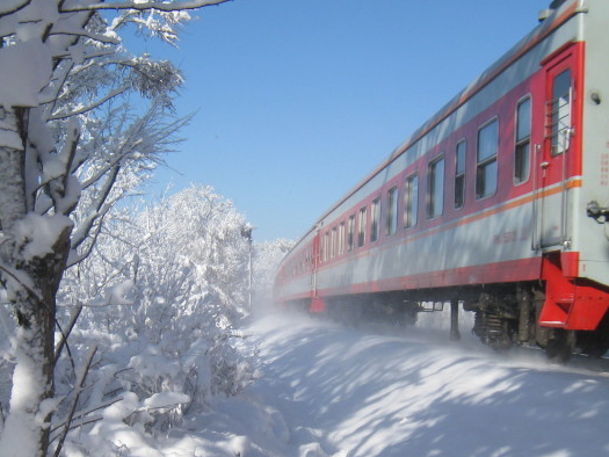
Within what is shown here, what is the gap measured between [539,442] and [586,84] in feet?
11.8

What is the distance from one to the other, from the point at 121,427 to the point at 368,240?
1110cm

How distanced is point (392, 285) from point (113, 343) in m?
7.60

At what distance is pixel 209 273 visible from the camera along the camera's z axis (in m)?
27.4

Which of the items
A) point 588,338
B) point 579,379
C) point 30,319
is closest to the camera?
point 30,319

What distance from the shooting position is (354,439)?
20.2 ft

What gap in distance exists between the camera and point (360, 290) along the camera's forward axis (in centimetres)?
1492

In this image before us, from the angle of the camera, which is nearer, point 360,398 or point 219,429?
point 219,429

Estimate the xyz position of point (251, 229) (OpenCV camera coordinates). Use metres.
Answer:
(-2.88, 0.11, 36.02)

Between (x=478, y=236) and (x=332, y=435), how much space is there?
3.27 meters

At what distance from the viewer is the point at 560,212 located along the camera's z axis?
6.25m

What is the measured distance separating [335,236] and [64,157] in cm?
1708

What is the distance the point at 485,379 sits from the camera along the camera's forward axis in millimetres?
5891

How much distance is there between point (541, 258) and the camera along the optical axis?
6.60m

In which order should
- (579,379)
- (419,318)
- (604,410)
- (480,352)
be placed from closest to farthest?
1. (604,410)
2. (579,379)
3. (480,352)
4. (419,318)

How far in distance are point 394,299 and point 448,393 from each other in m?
8.23

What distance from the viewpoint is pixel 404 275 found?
11.7 m

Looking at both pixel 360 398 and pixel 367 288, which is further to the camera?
pixel 367 288

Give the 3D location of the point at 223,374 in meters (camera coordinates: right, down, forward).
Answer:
(-0.99, 1.80, 7.98)

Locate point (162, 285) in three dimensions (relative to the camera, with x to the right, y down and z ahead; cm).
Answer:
(-163, 68, 759)

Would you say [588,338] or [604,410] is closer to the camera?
[604,410]

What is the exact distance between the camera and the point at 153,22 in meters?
6.06

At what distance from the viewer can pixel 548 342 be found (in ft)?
23.5
